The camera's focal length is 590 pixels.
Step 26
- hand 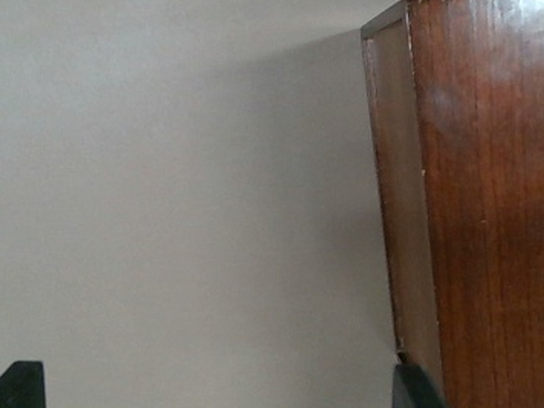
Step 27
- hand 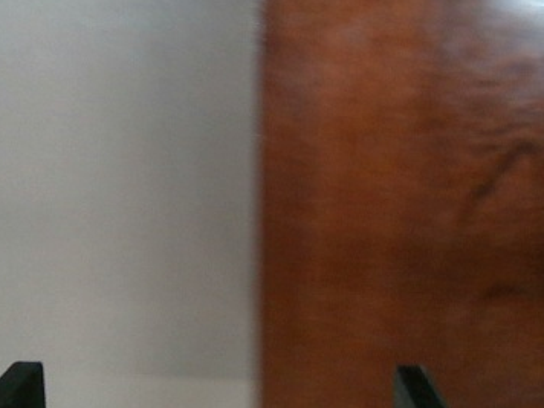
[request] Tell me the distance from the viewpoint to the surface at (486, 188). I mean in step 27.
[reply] ~35.3 centimeters
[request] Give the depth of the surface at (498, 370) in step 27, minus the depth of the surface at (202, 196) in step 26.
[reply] -23.2 centimeters
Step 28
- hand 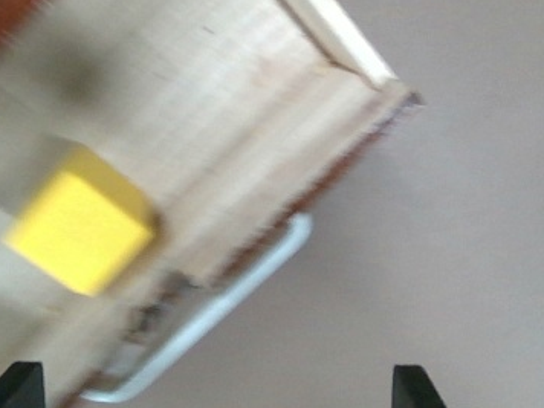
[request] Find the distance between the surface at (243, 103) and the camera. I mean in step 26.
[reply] ~59.4 centimeters
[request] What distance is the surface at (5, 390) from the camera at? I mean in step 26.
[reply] ~13.3 centimeters
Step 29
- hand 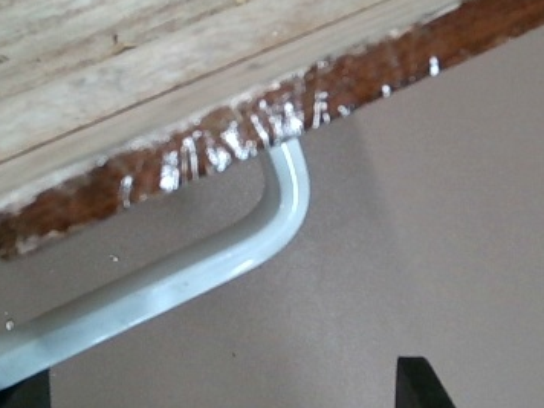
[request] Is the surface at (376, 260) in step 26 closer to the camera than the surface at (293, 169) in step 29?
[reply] no
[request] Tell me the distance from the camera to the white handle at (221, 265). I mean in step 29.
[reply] ~13.9 centimeters
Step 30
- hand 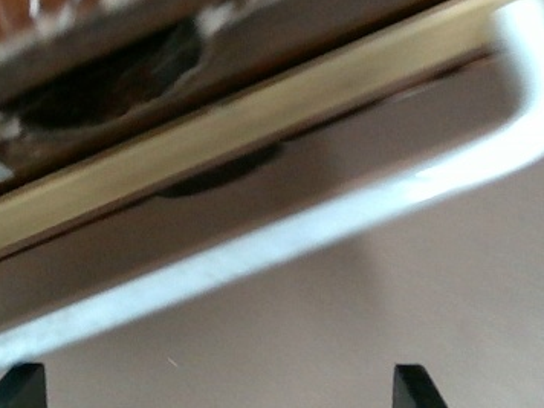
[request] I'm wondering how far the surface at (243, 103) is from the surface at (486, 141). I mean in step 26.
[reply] ~27.4 centimeters
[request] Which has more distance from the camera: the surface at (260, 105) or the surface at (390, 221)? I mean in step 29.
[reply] the surface at (390, 221)
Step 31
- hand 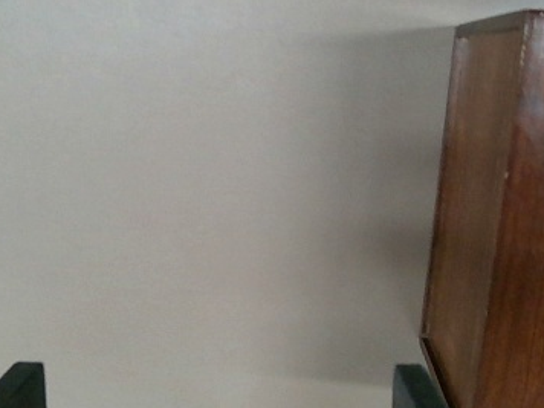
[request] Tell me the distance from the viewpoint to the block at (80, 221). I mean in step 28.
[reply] ~29.1 centimeters
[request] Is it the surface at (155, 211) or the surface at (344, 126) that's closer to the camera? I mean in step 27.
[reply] the surface at (344, 126)
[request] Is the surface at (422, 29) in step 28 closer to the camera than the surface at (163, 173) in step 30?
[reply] no
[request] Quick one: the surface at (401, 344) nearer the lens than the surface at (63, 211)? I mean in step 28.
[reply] no
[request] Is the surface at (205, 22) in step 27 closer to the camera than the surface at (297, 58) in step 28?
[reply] no
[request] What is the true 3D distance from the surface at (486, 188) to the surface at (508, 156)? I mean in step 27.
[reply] ~2.2 centimeters
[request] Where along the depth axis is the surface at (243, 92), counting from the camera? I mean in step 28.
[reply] ~32.4 centimeters
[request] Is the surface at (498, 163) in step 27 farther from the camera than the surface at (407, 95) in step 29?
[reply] yes
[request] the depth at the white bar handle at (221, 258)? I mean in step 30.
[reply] ~11.7 centimeters
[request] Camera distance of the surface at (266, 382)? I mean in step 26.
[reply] ~65.4 centimeters
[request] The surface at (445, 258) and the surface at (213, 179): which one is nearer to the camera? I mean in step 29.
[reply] the surface at (213, 179)
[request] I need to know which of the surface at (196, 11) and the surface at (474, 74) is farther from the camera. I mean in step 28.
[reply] the surface at (474, 74)
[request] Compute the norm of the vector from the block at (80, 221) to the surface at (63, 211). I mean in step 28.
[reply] ~0.9 centimeters
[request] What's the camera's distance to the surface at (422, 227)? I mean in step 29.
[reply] ~30.9 centimeters
